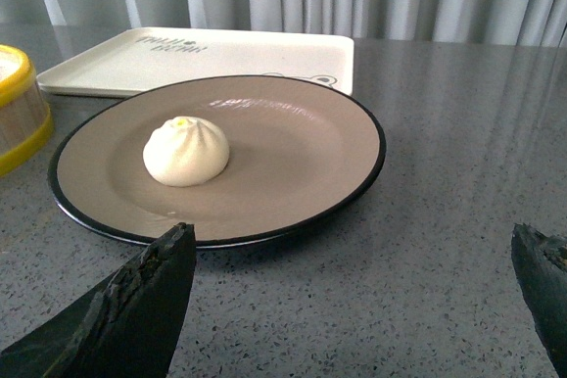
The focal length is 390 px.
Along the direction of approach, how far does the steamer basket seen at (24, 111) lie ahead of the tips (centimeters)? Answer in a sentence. The approach depth from the fingertips to the steamer basket seen at (24, 111) is about 22 cm.
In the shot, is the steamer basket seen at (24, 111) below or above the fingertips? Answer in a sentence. The steamer basket seen at (24, 111) appears above the fingertips in the shot.
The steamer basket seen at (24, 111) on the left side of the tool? yes
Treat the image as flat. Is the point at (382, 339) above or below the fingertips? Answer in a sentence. In the image, the point at (382, 339) is below the fingertips.
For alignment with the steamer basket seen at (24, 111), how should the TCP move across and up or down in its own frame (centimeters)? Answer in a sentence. To center the steamer basket seen at (24, 111) on the tool axis, the gripper moves 26 cm to the left and 7 cm down.
